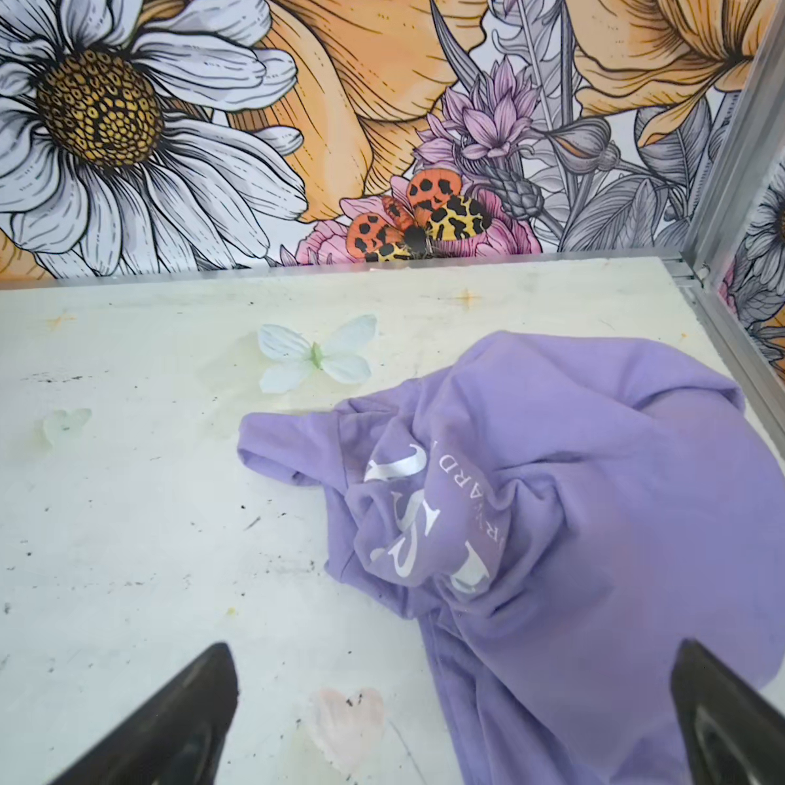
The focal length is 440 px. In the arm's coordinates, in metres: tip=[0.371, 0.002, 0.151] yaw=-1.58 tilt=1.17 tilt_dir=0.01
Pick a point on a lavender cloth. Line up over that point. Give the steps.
Lavender cloth: at (558, 500)
Where the gripper would land: (458, 746)
Gap right in the image ≈ 0.049 m
Gap up in the image ≈ 0.081 m
Image right, in the arm's axes = (cos(yaw), sin(yaw)) = (cos(-1.58), sin(-1.58)) = (-0.009, -1.000)
Image up, in the arm's axes = (-sin(yaw), cos(yaw)) = (1.000, -0.009)
Move = gap right × image right + gap up × image up = 0.049 × (-0.009, -1.000) + 0.081 × (1.000, -0.009) = (0.081, -0.050) m
Goal = tip + move = (0.371, 0.002) + (0.081, -0.050) = (0.452, -0.048) m
Length of the move = √(0.081² + (-0.050)²) = 0.095 m
Lined up already (within 0.02 m)? 0.095 ≥ 0.02, so no
